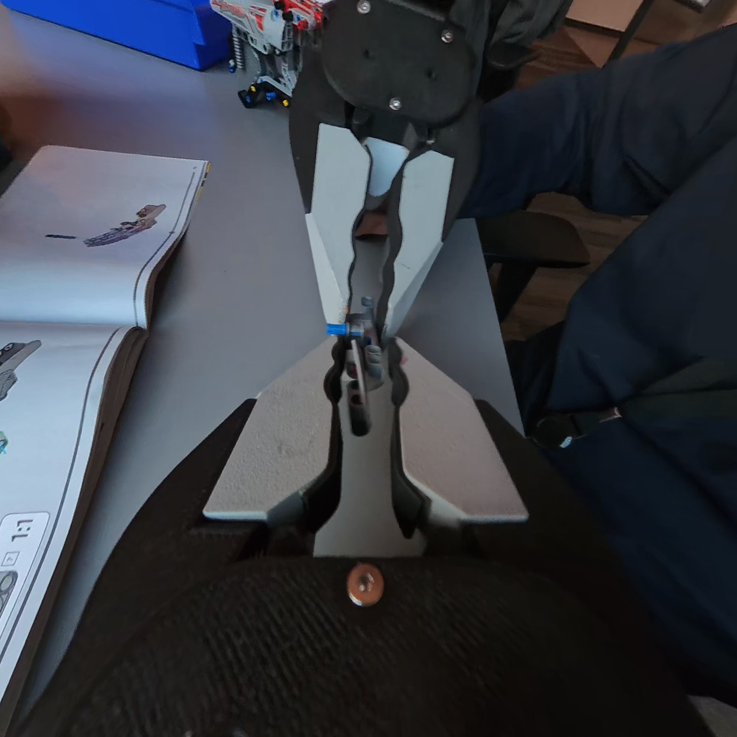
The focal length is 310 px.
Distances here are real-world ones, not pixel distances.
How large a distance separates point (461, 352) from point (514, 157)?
0.651ft

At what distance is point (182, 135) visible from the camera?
0.975 ft

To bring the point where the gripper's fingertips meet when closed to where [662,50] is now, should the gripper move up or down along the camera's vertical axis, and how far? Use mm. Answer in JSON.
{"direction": "up", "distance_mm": 247}

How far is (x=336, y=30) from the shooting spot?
0.137 meters

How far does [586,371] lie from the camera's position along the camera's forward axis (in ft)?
0.831

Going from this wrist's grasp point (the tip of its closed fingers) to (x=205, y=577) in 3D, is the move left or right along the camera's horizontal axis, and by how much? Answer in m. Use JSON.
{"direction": "left", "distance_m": 0.028}

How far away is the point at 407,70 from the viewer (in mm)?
143

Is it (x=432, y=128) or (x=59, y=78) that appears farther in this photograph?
(x=59, y=78)

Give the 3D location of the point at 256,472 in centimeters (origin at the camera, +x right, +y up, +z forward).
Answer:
(-2.6, -2.4, 7.2)

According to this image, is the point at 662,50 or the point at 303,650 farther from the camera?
the point at 662,50

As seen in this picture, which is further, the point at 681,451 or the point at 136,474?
the point at 681,451

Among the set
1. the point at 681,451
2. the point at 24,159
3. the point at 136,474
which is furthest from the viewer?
the point at 24,159

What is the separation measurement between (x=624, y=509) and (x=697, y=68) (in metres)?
0.334

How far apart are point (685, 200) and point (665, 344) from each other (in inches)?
4.11

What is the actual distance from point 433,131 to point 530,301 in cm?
142.3

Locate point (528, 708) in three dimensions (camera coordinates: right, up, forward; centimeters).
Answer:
(2.0, -4.2, 3.8)

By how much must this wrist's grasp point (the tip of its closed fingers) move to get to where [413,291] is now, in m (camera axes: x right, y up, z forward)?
(0.023, 0.024, 0.005)

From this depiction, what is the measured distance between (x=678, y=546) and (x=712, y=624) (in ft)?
0.161

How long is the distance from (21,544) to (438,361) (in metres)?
0.218

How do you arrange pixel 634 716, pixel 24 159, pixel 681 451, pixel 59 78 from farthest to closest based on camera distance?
pixel 59 78, pixel 24 159, pixel 681 451, pixel 634 716

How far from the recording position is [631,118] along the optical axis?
0.863 feet

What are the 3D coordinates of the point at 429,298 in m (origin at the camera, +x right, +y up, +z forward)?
(0.047, 0.053, 0.236)

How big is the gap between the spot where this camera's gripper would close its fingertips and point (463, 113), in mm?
121

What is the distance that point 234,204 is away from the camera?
0.259 meters

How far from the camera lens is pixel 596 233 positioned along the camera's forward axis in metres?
1.713

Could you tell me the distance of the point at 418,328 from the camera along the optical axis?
220 mm

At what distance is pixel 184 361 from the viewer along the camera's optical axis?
18.2 cm
